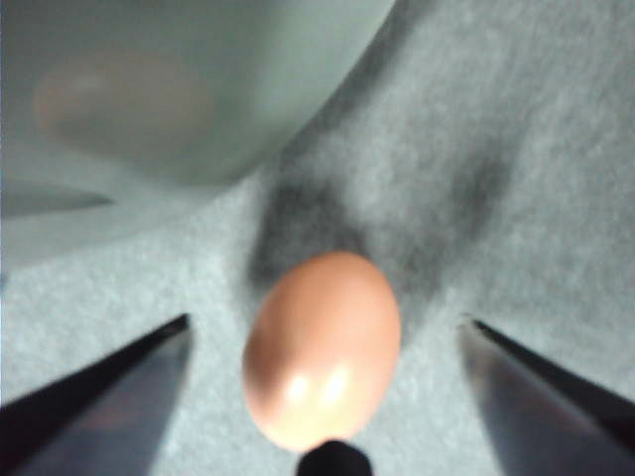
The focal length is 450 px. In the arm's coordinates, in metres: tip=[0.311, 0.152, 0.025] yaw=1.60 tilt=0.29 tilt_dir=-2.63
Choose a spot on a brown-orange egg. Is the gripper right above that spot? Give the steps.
Brown-orange egg: pixel (322, 349)
Where the gripper would land: (324, 323)
Offset right in the image ≈ 0.002 m
Offset up in the image ≈ -0.002 m
Image right, in the arm's axes = (cos(yaw), sin(yaw)) = (cos(1.60), sin(1.60)) = (-0.029, 1.000)
Image up, in the arm's axes = (-sin(yaw), cos(yaw)) = (-1.000, -0.029)
Move = offset right × image right + offset up × image up = 0.002 × (-0.029, 1.000) + (-0.002) × (-1.000, -0.029) = (0.002, 0.002) m
New position = tip + move = (0.311, 0.152) + (0.002, 0.002) = (0.313, 0.154) m
Length of the move = √(0.002² + 0.002²) = 0.003 m
Lined up (within 0.02 m)? 0.003 < 0.02, so yes
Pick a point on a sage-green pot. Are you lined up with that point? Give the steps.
Sage-green pot: pixel (180, 89)
Where the gripper would land: (324, 323)
Offset right in the image ≈ -0.009 m
Offset up in the image ≈ 0.051 m
Image right, in the arm's axes = (cos(yaw), sin(yaw)) = (cos(1.60), sin(1.60)) = (-0.029, 1.000)
Image up, in the arm's axes = (-sin(yaw), cos(yaw)) = (-1.000, -0.029)
Move = offset right × image right + offset up × image up = -0.009 × (-0.029, 1.000) + 0.051 × (-1.000, -0.029) = (-0.051, -0.010) m
New position = tip + move = (0.311, 0.152) + (-0.051, -0.010) = (0.260, 0.142) m
Length of the move = √((-0.051)² + (-0.010)²) = 0.052 m
Lined up (within 0.02 m)? 0.052 ≥ 0.02, so no
